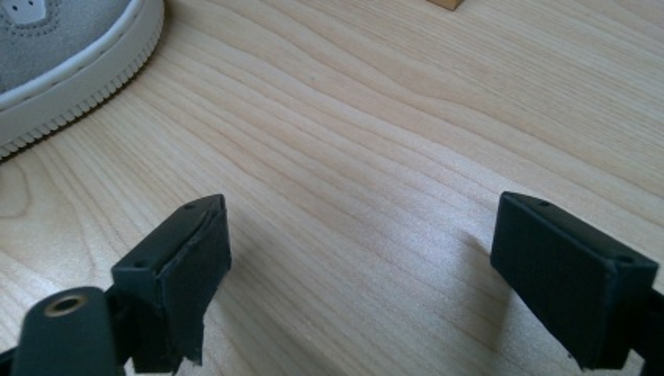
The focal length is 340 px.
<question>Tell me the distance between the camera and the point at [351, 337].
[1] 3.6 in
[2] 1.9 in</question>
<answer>[1] 3.6 in</answer>
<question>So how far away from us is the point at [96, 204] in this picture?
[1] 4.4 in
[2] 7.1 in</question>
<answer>[1] 4.4 in</answer>
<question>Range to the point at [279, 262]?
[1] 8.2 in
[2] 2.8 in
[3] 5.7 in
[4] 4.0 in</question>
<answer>[4] 4.0 in</answer>
